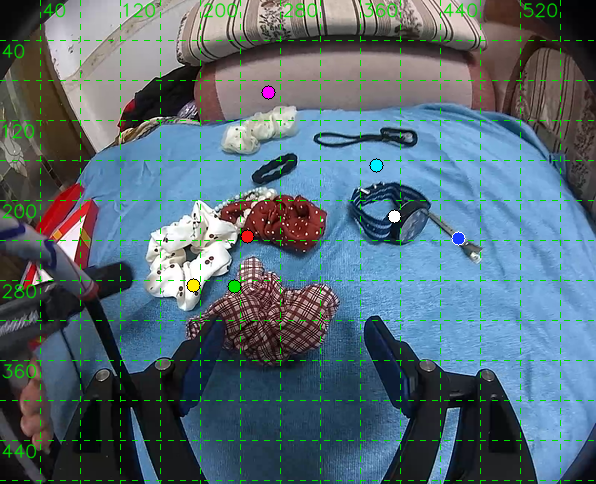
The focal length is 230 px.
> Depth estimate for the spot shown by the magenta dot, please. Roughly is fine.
0.42m, roughly.
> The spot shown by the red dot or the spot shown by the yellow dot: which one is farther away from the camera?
It would be the spot shown by the red dot.
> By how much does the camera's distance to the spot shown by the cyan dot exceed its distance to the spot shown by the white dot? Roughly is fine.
That's about 0.08m.
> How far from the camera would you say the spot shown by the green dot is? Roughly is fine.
That's 0.14m.
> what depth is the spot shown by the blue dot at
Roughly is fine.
I'd say 0.17m.
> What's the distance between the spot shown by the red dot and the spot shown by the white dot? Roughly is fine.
Best guess: 0.13m.
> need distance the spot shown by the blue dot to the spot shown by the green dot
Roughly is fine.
Best guess: 0.19m.
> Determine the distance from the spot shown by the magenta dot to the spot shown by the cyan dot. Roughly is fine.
They're about 0.36m apart.
